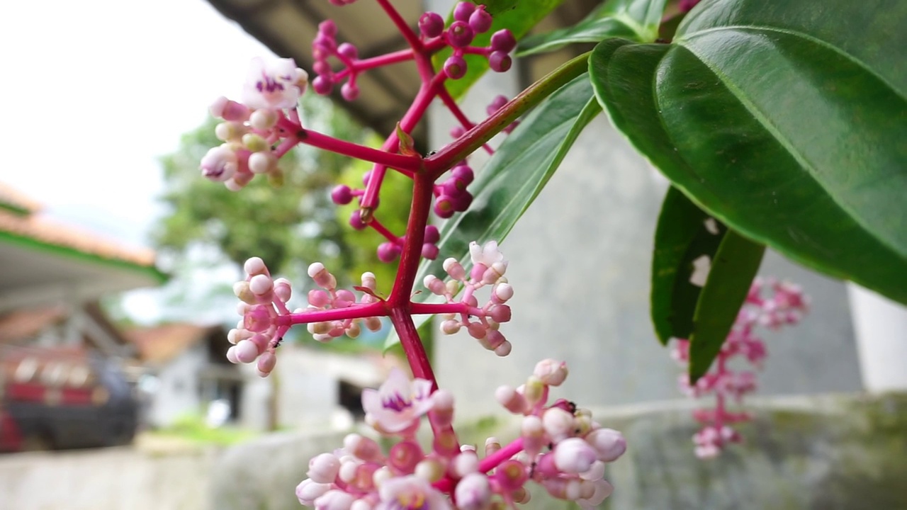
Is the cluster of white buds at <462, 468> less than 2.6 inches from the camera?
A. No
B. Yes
A.
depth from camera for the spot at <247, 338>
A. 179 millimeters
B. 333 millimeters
A.
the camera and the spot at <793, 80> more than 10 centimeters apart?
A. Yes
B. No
A.
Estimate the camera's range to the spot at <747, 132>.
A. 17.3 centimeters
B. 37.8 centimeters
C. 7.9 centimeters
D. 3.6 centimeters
A.
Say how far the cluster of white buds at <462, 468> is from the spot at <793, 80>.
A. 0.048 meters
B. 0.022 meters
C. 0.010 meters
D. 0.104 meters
D.
